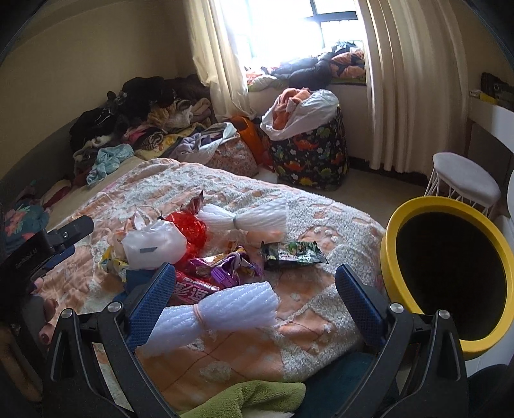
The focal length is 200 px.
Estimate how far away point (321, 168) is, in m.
1.094
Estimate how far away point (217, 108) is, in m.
1.611
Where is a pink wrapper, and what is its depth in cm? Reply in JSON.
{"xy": [193, 289], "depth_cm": 18.9}
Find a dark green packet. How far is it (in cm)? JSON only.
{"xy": [292, 254], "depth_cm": 23.5}
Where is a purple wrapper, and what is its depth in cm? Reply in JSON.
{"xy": [225, 267], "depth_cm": 19.9}
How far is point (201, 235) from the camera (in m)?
0.270
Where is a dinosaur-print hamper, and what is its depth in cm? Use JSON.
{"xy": [308, 154], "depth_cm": 105.7}
